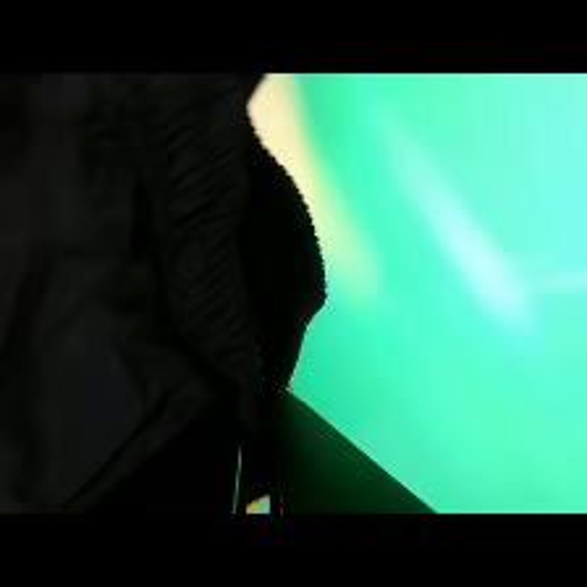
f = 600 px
the spot at (438, 473) z distance from camera (meters):
0.18
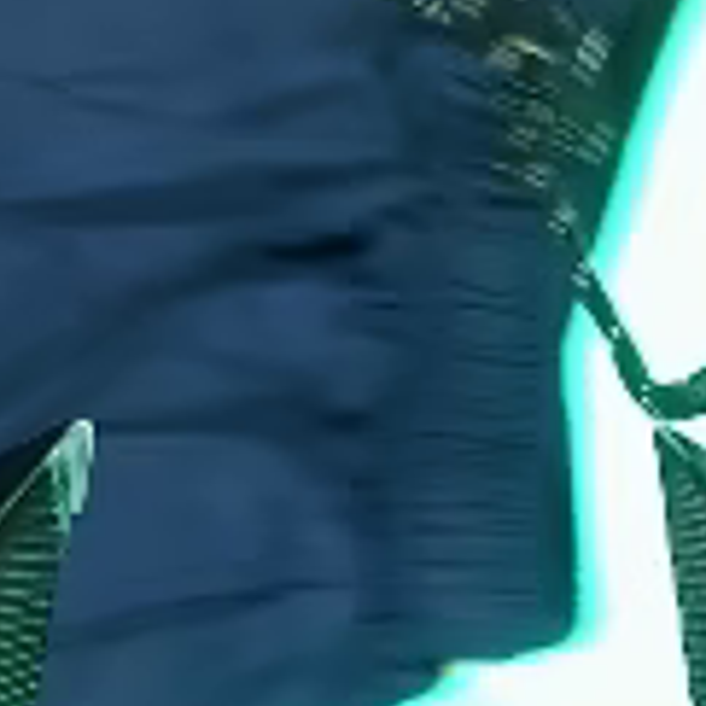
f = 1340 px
the spot at (633, 84) z distance from camera (meters):
0.36
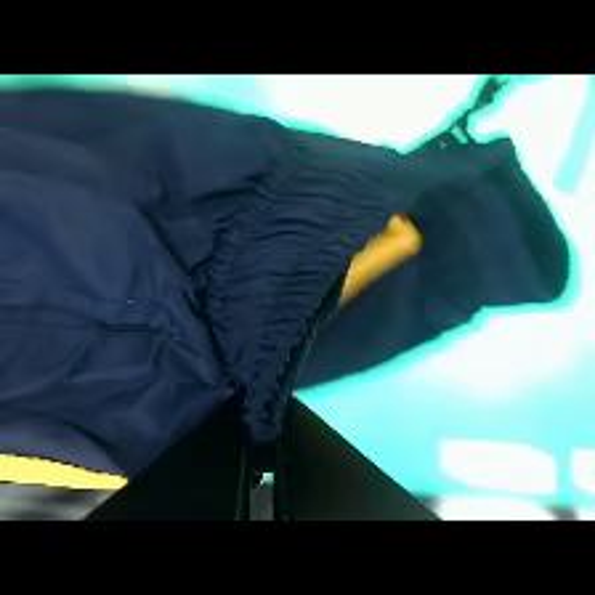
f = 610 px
the spot at (556, 407) z distance from camera (meters):
0.32
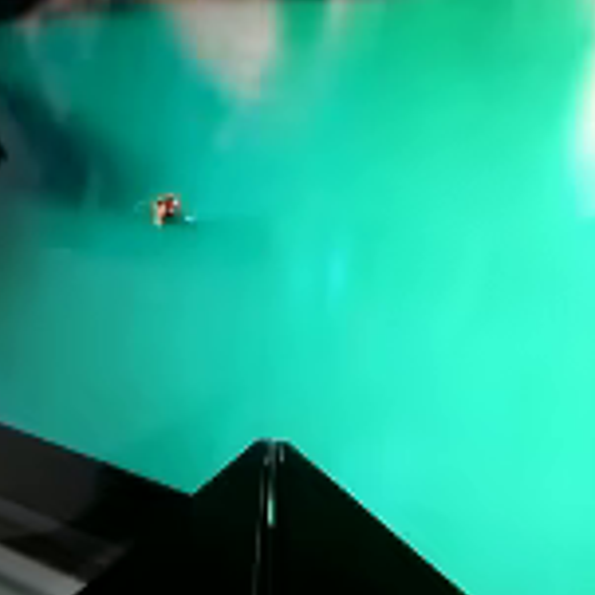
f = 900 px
the spot at (65, 76) z distance from camera (meters):
0.55
